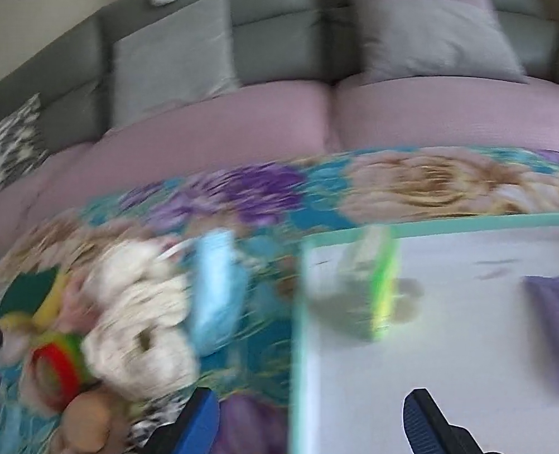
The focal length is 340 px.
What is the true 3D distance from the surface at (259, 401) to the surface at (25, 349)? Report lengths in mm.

Estimated: 297 mm.

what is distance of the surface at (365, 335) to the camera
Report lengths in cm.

It's about 21.5 cm away.

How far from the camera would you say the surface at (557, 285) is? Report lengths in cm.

Depth: 19.2 cm.

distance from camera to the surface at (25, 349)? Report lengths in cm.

Maybe 29.7 cm.

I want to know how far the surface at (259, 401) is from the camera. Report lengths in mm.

It's roughly 204 mm from the lens.

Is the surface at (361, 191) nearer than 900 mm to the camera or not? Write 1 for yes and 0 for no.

1

